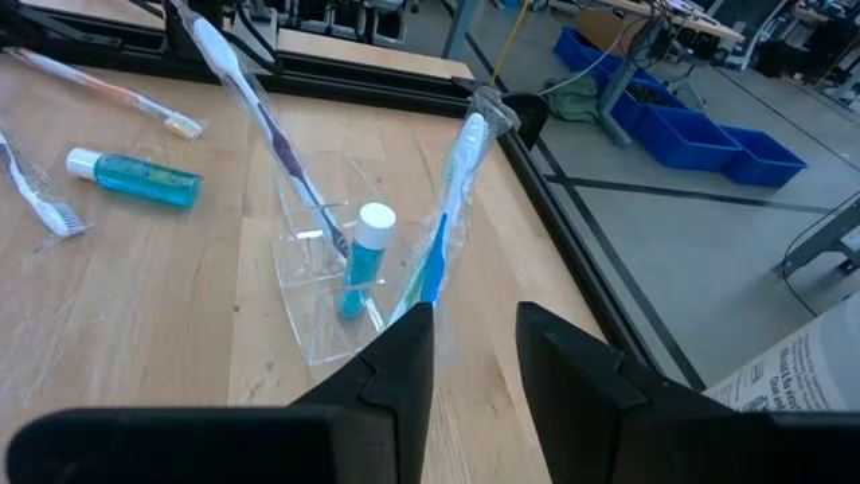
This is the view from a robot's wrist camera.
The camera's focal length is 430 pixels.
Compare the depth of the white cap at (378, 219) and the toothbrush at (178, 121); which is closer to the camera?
The white cap.

